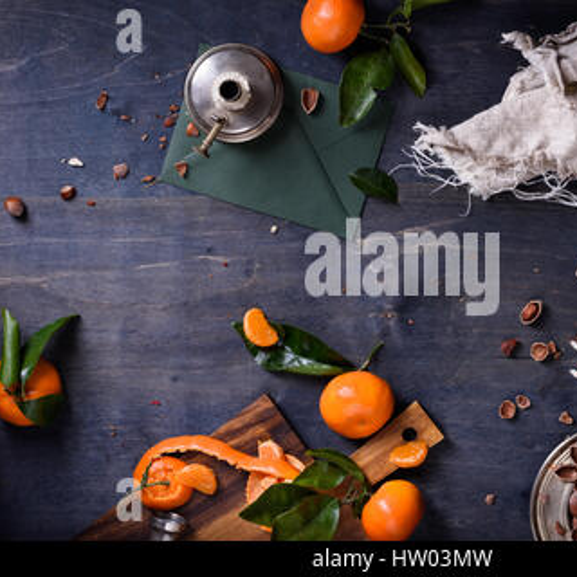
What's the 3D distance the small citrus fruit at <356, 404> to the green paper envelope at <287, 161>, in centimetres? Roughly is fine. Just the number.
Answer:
22
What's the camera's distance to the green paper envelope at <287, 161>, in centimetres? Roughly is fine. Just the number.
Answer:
86
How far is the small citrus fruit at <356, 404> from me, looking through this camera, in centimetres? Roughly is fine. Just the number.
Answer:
80
